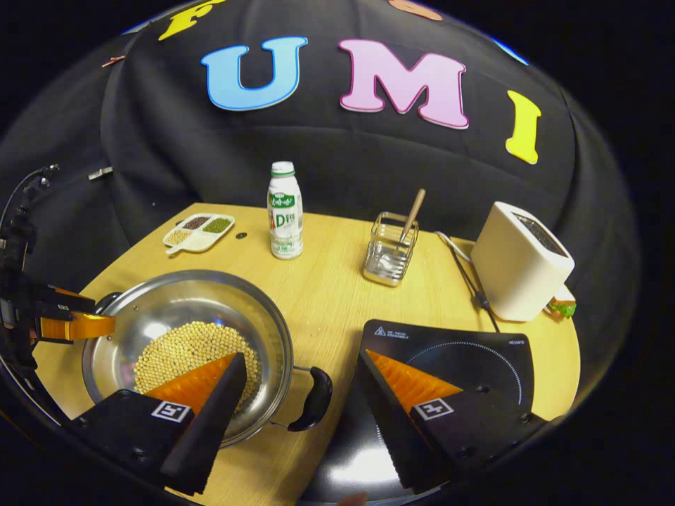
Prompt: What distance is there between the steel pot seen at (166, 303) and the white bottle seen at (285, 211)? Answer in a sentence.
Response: distance from the steel pot seen at (166, 303) to the white bottle seen at (285, 211) is roughly 10.3 in

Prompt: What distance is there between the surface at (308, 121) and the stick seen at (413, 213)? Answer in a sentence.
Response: distance from the surface at (308, 121) to the stick seen at (413, 213) is roughly 16.7 in

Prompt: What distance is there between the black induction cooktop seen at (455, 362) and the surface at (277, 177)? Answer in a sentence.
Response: distance from the black induction cooktop seen at (455, 362) to the surface at (277, 177) is roughly 16.2 in

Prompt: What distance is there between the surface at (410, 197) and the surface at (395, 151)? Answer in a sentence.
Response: distance from the surface at (410, 197) to the surface at (395, 151) is roughly 6.8 in

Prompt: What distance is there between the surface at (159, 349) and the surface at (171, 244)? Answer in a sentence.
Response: distance from the surface at (159, 349) to the surface at (171, 244) is roughly 12.3 in

